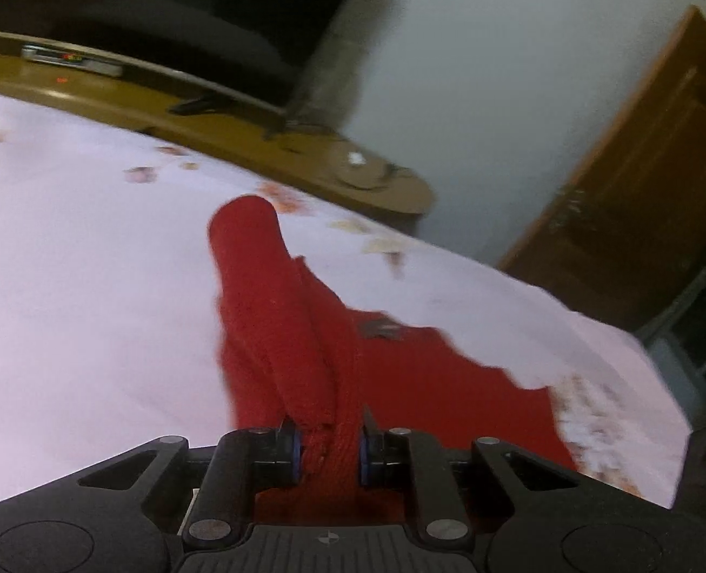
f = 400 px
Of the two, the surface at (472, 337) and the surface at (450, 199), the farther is the surface at (450, 199).
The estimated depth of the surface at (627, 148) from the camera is 105.5 centimetres.
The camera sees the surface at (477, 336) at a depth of 45.7 centimetres.
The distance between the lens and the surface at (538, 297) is 68.4 centimetres.
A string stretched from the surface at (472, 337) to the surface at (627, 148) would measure 111.6 centimetres.
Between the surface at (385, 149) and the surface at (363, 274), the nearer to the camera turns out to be the surface at (363, 274).
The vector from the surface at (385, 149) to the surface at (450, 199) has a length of 28.9 centimetres.
